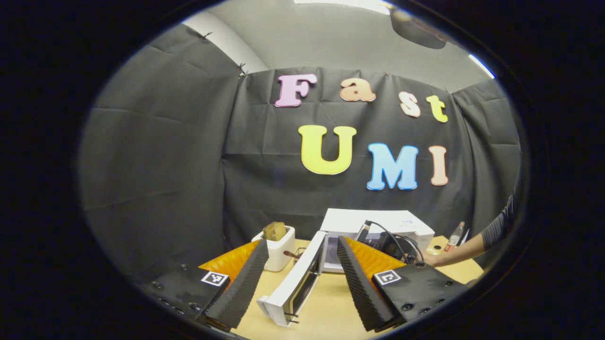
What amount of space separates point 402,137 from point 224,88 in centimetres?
128.1

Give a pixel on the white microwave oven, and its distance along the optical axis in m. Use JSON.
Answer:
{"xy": [380, 218], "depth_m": 0.560}

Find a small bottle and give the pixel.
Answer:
[454,236]

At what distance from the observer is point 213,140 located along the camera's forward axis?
785mm

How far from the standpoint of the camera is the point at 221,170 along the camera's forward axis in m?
0.878

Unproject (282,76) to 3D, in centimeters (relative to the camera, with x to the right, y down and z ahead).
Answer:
(-16.3, -85.7, 94.0)

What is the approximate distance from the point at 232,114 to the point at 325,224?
0.994 m

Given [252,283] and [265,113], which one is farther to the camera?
[265,113]

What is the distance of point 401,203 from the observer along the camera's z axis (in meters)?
0.825

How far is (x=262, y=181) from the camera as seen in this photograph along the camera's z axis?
89.2 centimetres

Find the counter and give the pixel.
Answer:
(326, 307)

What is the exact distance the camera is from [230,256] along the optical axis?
0.096 meters

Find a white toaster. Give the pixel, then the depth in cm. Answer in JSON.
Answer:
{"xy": [279, 247], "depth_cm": 50.6}

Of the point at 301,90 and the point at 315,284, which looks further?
the point at 301,90

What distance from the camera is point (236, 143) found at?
900 millimetres

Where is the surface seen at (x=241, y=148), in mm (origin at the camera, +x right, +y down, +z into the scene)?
(-394, -183, 898)

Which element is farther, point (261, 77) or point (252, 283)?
point (261, 77)

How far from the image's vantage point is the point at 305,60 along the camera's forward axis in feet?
5.567

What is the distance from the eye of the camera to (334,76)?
90.4 cm

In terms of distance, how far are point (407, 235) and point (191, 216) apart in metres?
1.003

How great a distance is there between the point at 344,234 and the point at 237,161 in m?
0.791
